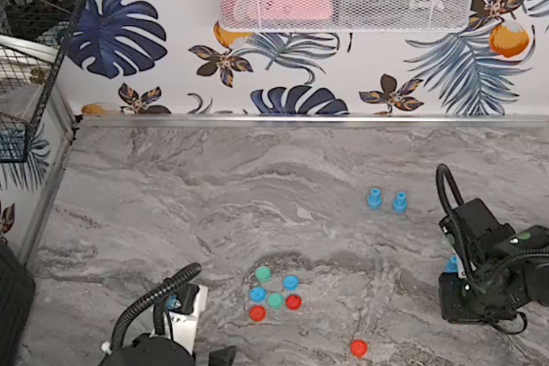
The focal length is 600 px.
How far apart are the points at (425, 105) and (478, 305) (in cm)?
58.0
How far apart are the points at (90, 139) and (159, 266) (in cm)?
35.4
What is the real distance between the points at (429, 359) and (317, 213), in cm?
32.7
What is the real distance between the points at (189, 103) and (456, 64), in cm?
55.1
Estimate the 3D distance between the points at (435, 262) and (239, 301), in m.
0.339
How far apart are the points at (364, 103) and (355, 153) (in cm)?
13.2
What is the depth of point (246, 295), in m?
0.994
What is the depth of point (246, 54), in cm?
116.5
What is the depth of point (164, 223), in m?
1.087
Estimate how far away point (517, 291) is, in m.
0.652
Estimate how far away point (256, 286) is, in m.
1.000
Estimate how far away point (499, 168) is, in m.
1.173
